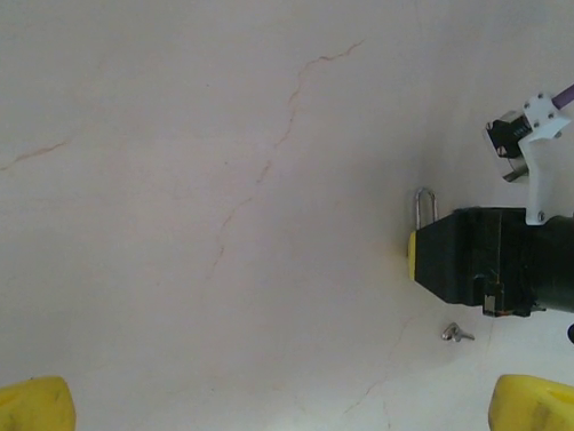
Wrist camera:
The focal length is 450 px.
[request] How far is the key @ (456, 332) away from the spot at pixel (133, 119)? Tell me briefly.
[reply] Around 30.3 cm.
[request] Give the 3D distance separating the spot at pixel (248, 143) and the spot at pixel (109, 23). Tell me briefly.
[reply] Around 10.6 cm, point to point.
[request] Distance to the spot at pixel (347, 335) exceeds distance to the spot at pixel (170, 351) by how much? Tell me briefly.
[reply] Approximately 6.4 cm.
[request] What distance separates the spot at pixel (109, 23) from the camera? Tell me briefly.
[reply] Somewhere near 25.6 cm.
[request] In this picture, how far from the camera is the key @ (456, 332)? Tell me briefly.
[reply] Maybe 37.8 cm.
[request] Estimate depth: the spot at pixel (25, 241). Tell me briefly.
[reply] Looks like 22.5 cm.
